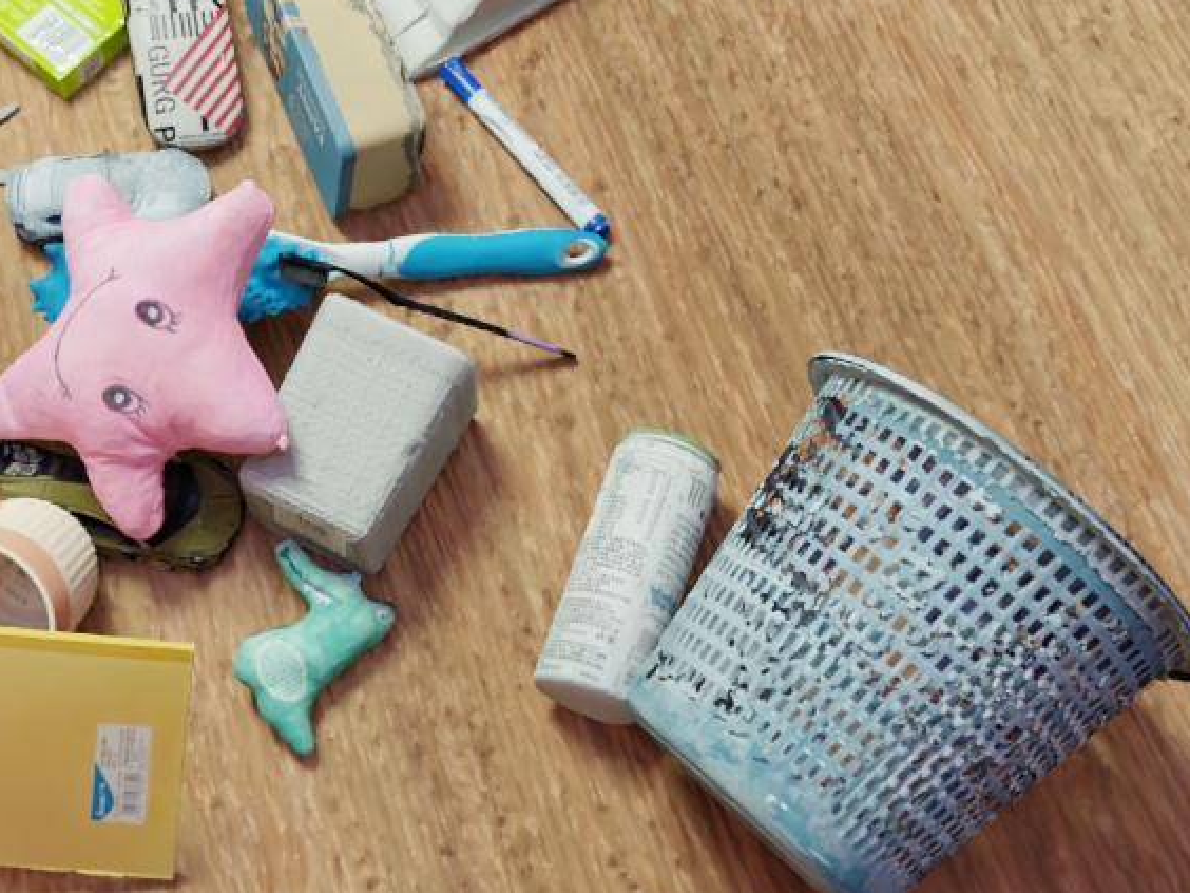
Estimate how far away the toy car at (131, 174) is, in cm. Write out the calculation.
Edges: (6, 208), (206, 169)
Real span across the view ≈ 12.0 cm
Span in the image = √((206 - 6)² + (208 - 169)²) = 204 px
Focal length ≈ 1940 px
Depth = focal length · real span / span in the image = 1940 · 12.0 / 204 = 114.1 cm
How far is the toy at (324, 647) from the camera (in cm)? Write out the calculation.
Edges: (357, 574), (263, 719)
Real span across the view ≈ 9.0 cm
Span in the image = √((357 - 263)² + (719 - 574)²) = 173 px
Depth = focal length · real span / span in the image = 1940 · 9.0 / 173 = 100.9 cm
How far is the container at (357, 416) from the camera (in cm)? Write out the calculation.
Edges: (411, 328), (307, 545)
Real span across the view ≈ 12.8 cm
Span in the image = √((411 - 307)² + (545 - 328)²) = 241 px
Depth = focal length · real span / span in the image = 1940 · 12.8 / 241 = 103.0 cm
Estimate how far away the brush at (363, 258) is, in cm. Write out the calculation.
Edges: (28, 287), (601, 261)
Real span across the view ≈ 32.2 cm
Span in the image = √((601 - 28)² + (287 - 261)²) = 574 px
Depth = focal length · real span / span in the image = 1940 · 32.2 / 574 = 108.8 cm
